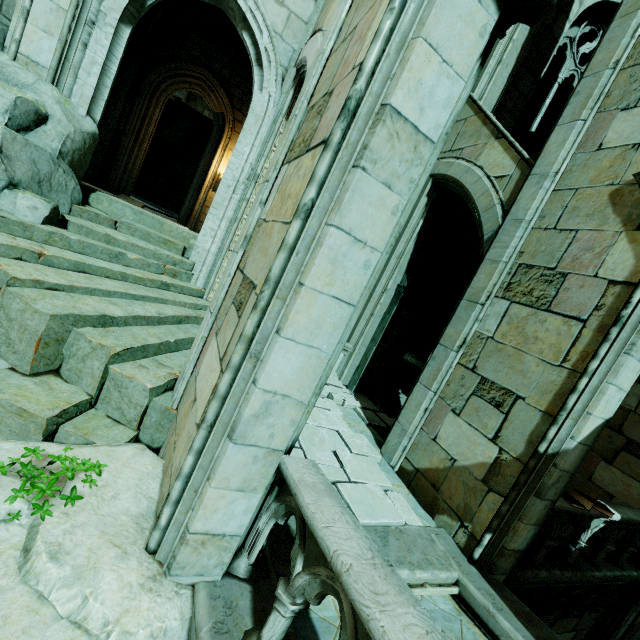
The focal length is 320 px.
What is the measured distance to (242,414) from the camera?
7.77ft

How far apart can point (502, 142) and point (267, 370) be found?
7.50m

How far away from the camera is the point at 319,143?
8.82 feet

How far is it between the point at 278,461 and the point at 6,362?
13.5ft

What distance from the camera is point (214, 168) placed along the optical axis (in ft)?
39.0

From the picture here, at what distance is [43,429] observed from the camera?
358cm

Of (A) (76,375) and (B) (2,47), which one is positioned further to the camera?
(B) (2,47)

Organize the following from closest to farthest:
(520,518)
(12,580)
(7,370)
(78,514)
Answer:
(12,580) → (78,514) → (7,370) → (520,518)

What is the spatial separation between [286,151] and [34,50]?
518 cm

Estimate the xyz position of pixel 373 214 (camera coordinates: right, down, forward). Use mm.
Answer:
(373, -735, 2229)

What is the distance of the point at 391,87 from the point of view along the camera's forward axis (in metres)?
2.07

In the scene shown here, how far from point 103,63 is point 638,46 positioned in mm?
9046

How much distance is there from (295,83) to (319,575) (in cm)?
806

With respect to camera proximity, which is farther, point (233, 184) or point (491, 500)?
point (233, 184)

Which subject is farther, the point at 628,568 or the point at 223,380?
the point at 628,568

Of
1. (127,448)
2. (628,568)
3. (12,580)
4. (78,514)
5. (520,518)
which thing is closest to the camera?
(12,580)

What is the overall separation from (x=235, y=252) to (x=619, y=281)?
5.01 meters

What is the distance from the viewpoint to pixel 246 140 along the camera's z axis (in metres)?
6.91

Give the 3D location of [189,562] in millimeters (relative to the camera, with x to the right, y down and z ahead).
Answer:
(-1050, 1951, 2574)

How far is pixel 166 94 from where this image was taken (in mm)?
11094

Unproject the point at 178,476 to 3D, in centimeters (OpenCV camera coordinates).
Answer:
(-112, 124, 254)

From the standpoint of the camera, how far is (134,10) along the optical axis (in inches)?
231

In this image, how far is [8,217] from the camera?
477 cm
